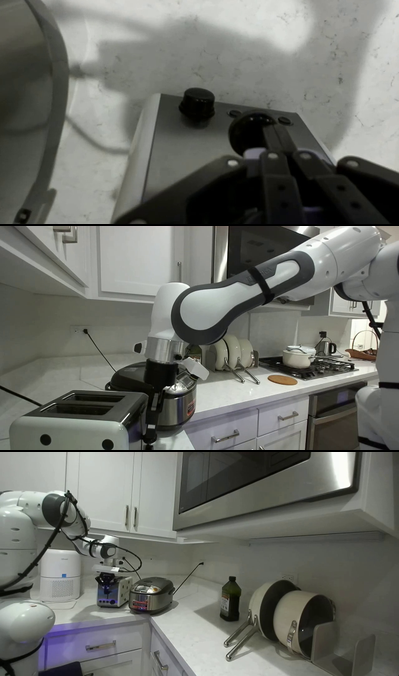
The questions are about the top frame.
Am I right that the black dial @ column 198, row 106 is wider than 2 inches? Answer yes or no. No
